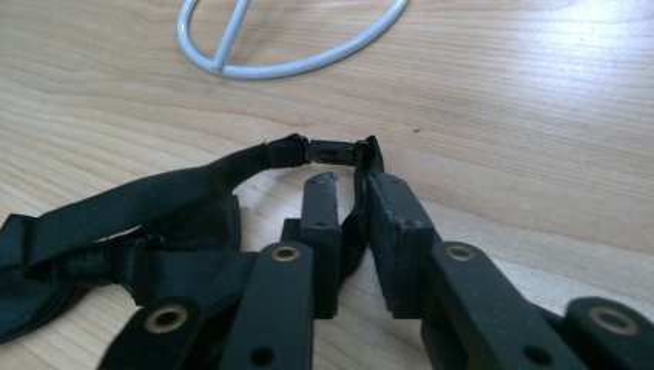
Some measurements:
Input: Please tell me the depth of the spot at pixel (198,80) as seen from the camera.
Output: 0.171 meters
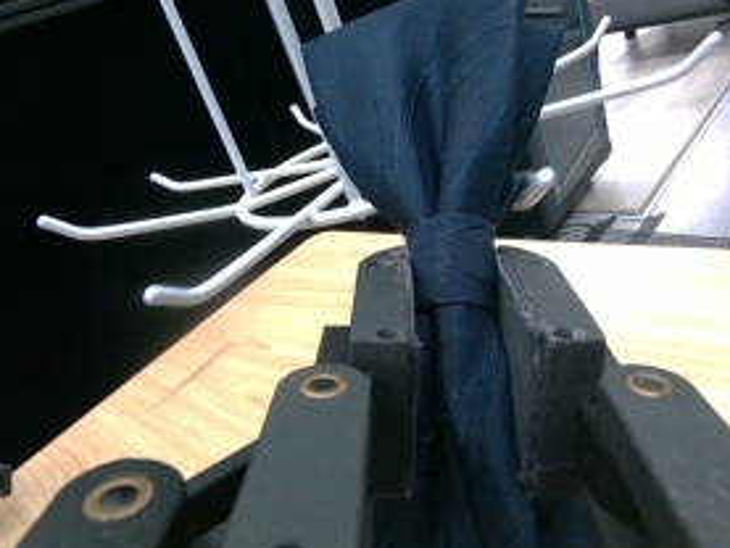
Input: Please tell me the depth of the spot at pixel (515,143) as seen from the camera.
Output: 0.112 meters
